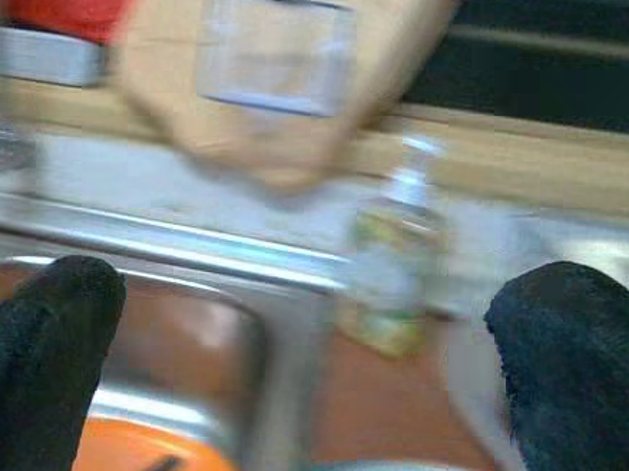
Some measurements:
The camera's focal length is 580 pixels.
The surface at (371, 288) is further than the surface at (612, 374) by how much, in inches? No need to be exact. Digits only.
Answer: 17
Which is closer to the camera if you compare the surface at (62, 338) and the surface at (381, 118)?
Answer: surface at (62, 338)
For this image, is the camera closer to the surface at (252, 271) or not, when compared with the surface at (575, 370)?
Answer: No
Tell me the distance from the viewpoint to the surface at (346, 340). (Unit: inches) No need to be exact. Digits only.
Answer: 21
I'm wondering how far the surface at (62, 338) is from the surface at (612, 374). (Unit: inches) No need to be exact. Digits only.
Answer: 3
